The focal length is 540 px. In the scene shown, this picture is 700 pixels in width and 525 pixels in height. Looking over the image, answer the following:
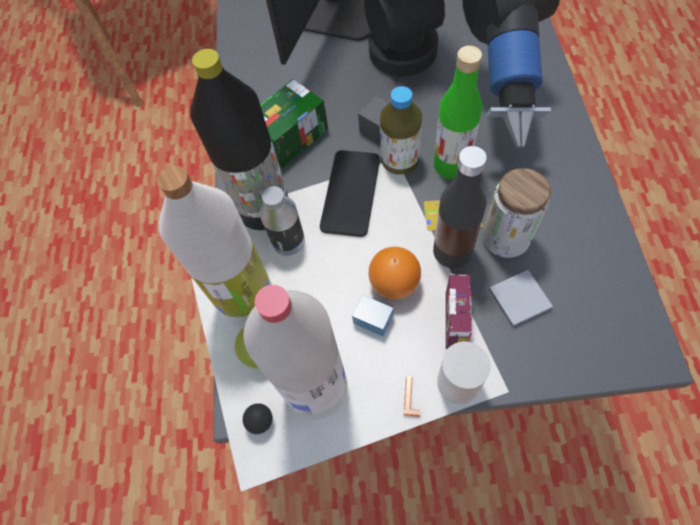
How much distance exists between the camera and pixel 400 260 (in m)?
0.750

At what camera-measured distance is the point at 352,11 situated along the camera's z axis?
1.067 meters

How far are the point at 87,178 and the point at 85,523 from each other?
101.6cm

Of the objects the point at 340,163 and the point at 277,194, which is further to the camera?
the point at 340,163

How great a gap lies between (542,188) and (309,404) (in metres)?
0.405

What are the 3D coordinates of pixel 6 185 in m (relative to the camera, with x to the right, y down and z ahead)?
(-1.103, -0.246, 1.746)

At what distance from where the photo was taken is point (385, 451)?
130.7 centimetres

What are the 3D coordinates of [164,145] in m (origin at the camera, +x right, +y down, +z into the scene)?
(-0.607, -0.381, 1.776)

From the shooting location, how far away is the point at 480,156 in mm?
623

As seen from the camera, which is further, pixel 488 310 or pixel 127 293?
pixel 127 293

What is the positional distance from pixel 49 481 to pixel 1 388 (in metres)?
0.299

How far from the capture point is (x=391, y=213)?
866 mm

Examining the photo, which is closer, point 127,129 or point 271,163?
point 271,163

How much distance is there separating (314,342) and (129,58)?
1832 mm

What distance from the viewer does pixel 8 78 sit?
1966 mm

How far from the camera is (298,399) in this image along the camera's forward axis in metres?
0.622

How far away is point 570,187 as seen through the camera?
34.08 inches
